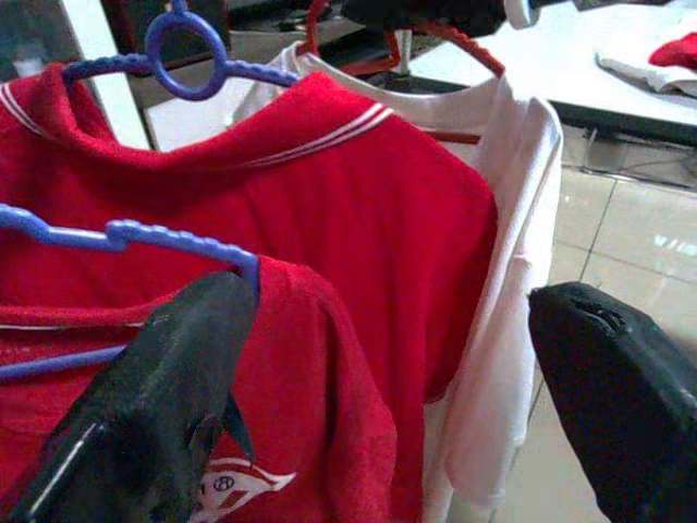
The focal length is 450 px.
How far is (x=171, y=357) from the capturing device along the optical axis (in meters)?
0.066

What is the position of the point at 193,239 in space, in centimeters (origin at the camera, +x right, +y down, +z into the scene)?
(-4.8, -0.6, 13.5)

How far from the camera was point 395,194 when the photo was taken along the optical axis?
0.794ft

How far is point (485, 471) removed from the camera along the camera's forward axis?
322mm

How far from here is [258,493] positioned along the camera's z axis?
10.21 inches

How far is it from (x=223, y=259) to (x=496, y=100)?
0.653 feet

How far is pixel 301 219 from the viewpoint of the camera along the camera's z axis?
23.4 cm

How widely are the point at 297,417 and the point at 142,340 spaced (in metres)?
0.172

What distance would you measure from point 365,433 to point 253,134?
167 mm

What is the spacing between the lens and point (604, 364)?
0.074 m

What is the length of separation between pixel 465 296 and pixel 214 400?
0.229 meters

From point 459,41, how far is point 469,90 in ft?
0.100

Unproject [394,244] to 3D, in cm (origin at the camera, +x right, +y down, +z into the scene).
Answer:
(2.4, -0.9, 25.4)

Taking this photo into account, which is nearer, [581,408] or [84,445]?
[84,445]

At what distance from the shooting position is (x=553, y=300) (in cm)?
9.0

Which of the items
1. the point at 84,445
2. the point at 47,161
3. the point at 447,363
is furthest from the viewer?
the point at 447,363

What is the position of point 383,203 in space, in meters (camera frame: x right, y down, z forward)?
(0.017, -0.031, 0.243)

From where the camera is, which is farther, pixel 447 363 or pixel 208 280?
pixel 447 363

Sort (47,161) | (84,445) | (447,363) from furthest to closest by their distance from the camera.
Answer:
(447,363)
(47,161)
(84,445)

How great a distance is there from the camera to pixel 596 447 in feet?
0.248

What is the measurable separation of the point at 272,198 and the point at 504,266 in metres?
0.155

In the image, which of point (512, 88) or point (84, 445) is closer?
point (84, 445)

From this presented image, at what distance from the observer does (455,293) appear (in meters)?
0.287
